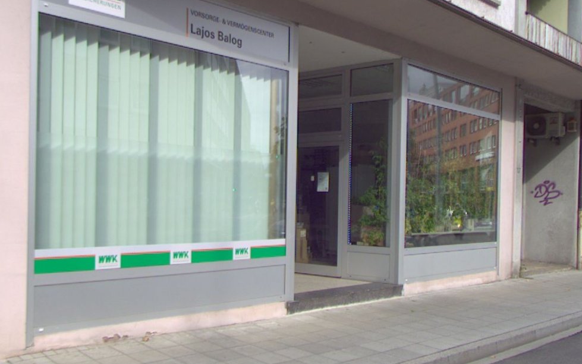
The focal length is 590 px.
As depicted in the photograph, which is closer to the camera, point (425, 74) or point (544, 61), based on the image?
point (425, 74)

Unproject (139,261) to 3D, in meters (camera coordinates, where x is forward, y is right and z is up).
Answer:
(5.58, -1.47, -0.74)

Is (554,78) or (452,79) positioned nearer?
(452,79)

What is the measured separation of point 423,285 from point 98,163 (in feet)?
18.4

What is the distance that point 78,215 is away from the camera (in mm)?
5252

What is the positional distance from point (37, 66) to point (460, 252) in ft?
24.5

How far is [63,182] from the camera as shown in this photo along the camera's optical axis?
204 inches

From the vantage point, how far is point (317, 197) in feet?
47.8

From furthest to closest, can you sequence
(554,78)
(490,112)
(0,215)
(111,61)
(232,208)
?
1. (554,78)
2. (490,112)
3. (232,208)
4. (111,61)
5. (0,215)

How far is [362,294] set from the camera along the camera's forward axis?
26.5ft

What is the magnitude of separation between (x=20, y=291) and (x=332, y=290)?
408cm

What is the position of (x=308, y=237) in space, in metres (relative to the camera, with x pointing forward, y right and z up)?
(11.54, 0.32, -1.04)

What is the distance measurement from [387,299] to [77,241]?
449cm

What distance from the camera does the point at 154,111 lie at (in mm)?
5862

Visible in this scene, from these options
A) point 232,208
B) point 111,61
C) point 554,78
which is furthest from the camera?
point 554,78

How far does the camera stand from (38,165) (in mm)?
4878

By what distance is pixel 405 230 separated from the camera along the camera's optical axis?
884 cm

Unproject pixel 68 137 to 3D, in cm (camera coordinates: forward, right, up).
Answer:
(521, -202, 39)

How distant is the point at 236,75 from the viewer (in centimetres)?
672

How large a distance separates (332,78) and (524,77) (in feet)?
13.9

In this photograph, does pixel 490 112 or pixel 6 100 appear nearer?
pixel 6 100

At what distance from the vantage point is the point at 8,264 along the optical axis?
4.67 metres

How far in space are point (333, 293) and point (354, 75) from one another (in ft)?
11.6
